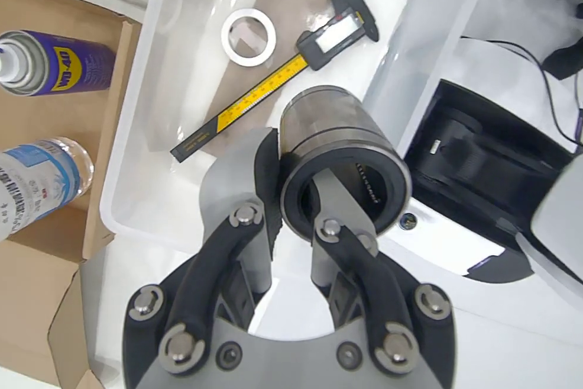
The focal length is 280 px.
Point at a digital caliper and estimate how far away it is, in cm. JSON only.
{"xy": [294, 59], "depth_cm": 26.6}
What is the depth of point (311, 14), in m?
0.265
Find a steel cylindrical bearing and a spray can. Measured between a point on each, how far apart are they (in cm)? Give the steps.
Steel cylindrical bearing: pixel (338, 150), depth ≈ 11.1 cm
Spray can: pixel (41, 62), depth ≈ 17.3 cm
Offset across the image ≈ 19.1 cm
Depth offset = 17.3 − 11.1 = 6.2 cm
Distance = √(offset across the image² + depth offset²) = √(19.1² + 6.2²) = 20.1 cm
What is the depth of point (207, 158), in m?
0.293
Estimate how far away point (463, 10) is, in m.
0.186
